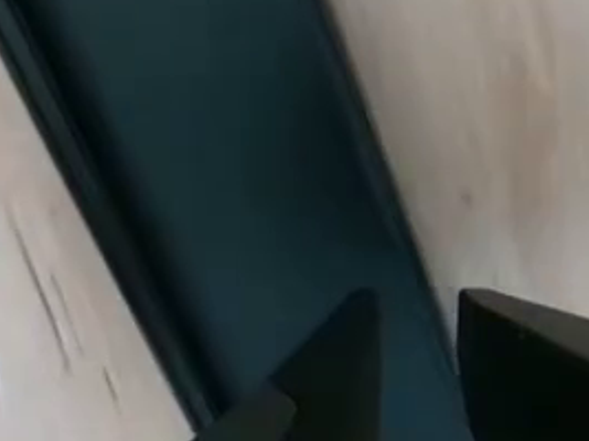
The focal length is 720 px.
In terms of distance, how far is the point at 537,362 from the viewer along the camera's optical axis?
7.8cm

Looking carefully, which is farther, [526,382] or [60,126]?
[60,126]

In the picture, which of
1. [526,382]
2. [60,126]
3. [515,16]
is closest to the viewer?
[526,382]

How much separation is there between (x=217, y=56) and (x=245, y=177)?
21 mm

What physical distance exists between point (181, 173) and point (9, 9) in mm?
38

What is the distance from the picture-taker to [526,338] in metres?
0.08

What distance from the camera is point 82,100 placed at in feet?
0.40

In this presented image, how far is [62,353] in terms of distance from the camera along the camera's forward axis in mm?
145

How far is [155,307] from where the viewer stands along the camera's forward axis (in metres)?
0.14

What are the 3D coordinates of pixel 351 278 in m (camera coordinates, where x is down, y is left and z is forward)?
(0.010, -0.010, 0.126)

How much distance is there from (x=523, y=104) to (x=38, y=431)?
0.12m

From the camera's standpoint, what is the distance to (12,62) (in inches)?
4.79

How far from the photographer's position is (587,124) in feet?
0.36

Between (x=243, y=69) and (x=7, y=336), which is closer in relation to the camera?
(x=243, y=69)

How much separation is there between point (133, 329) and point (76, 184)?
0.03 m

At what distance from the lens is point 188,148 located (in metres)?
0.12

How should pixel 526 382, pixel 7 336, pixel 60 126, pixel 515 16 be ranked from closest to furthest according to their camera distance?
pixel 526 382 < pixel 515 16 < pixel 60 126 < pixel 7 336

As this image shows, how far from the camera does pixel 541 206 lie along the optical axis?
0.377 feet

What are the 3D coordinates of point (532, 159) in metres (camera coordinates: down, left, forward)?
(-0.010, -0.038, 0.112)

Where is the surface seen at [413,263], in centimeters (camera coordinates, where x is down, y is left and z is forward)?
(0.7, -2.1, 12.3)

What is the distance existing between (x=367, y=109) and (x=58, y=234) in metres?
0.06

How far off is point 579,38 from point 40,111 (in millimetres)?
89
